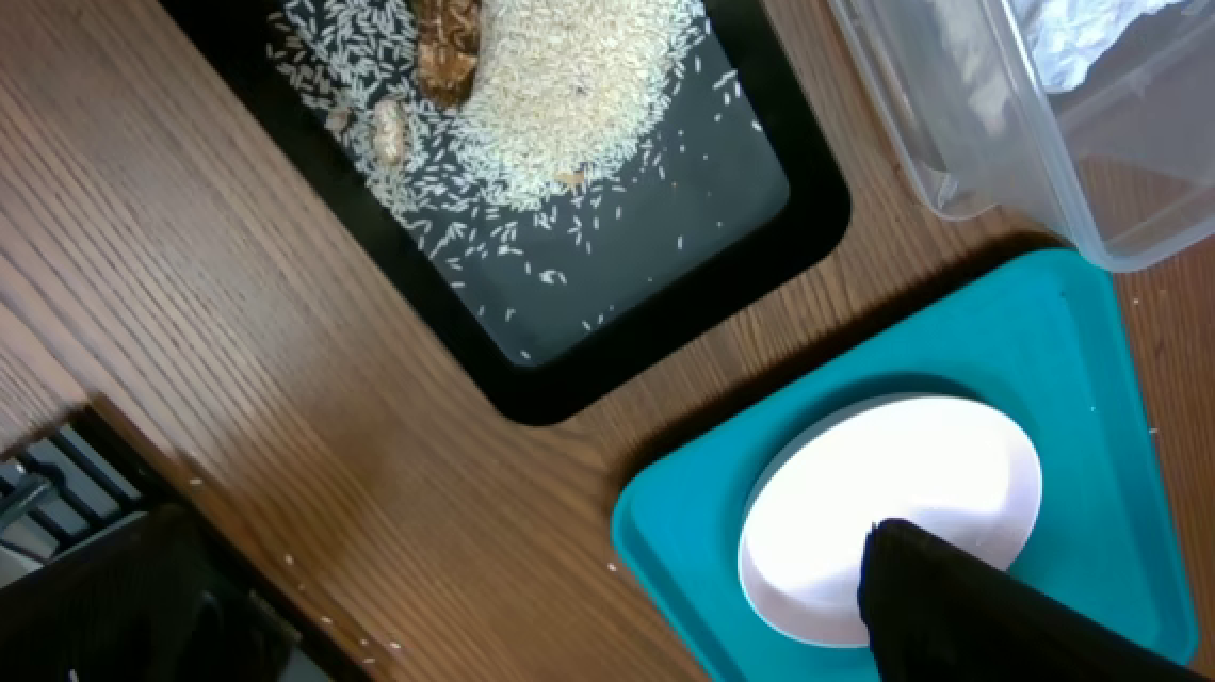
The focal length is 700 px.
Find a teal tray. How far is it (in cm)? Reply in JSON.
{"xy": [1017, 348], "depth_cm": 38.9}
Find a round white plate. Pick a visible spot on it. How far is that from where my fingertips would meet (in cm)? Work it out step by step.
Where the fingertips would meet: at (528, 545), depth ≈ 9.5 cm
Round white plate: at (924, 459), depth ≈ 40.1 cm
Ahead = object depth − fingertip depth = 40.1 − 9.5 = 30.6 cm
Right of the fingertips ≈ 22.7 cm
Down from the fingertips ≈ 5.9 cm
Total distance = √(ahead² + right² + down²) = √(30.6² + 22.7² + 5.9²) = 38.6 cm
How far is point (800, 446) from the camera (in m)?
0.38
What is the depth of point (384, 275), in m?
0.32
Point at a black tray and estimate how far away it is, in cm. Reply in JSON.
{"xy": [753, 203], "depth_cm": 33.7}
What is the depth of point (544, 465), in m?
0.39
